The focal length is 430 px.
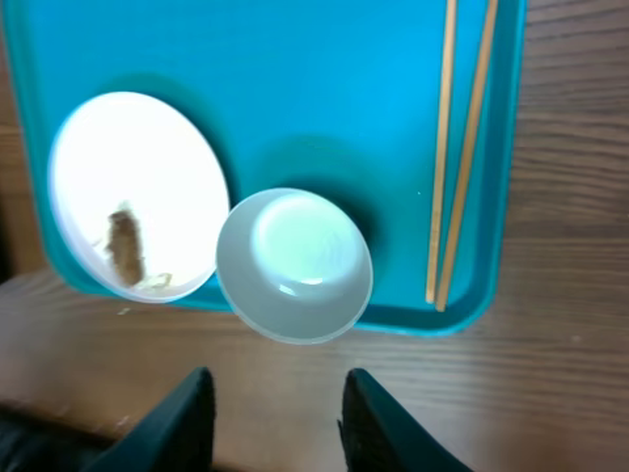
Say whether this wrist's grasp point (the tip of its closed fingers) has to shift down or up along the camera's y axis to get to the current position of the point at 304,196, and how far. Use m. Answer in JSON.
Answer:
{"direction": "up", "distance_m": 0.065}

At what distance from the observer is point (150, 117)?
1.127ft

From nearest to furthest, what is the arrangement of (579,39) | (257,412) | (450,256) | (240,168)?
1. (579,39)
2. (450,256)
3. (240,168)
4. (257,412)

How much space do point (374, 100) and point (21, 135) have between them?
0.355 metres

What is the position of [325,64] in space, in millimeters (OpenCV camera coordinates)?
(8, -125, 311)

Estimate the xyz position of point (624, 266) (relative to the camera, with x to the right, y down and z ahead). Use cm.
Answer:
(20.5, 2.0, 30.0)

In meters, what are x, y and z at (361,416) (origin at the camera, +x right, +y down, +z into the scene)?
(0.008, 0.033, 0.078)

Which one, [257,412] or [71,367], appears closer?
[257,412]

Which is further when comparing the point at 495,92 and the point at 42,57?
the point at 42,57

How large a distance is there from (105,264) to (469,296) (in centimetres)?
32.8

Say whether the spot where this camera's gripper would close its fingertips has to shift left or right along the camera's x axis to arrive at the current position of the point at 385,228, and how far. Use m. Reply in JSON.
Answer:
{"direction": "right", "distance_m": 0.063}

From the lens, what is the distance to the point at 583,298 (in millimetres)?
312

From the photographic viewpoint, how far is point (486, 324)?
1.100ft

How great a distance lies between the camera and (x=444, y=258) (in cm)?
32.8

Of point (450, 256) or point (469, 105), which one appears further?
point (450, 256)

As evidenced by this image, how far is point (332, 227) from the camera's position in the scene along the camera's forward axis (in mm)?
333

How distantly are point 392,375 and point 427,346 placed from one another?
0.137ft

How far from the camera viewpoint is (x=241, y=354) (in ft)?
1.330

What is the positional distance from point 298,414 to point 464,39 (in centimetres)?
34.3

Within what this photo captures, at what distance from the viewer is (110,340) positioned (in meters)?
0.448

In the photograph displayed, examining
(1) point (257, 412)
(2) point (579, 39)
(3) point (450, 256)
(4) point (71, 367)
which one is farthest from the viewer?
(4) point (71, 367)

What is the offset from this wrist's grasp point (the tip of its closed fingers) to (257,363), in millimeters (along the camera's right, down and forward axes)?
(-46, 88, 309)

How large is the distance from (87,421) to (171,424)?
0.541m

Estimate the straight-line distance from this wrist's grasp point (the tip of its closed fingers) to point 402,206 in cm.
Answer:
24.9

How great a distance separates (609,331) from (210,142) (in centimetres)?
33.0

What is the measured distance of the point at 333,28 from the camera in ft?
0.993

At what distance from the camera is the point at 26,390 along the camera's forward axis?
51.5 centimetres
